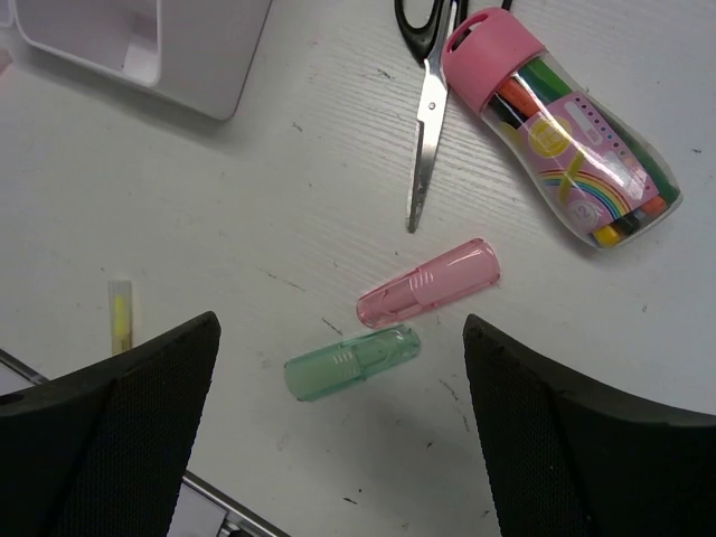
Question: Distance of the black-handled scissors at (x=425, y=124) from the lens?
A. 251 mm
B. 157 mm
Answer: A

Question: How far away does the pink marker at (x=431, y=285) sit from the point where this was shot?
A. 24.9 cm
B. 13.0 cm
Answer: A

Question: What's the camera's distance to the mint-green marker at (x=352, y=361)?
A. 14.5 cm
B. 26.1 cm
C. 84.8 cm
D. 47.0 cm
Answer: B

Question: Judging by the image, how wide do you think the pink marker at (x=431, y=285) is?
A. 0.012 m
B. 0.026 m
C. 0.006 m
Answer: B

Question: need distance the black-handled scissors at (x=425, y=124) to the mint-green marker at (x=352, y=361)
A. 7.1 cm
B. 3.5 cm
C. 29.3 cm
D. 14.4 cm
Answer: D

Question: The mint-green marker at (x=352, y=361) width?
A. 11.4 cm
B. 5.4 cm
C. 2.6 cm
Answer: C

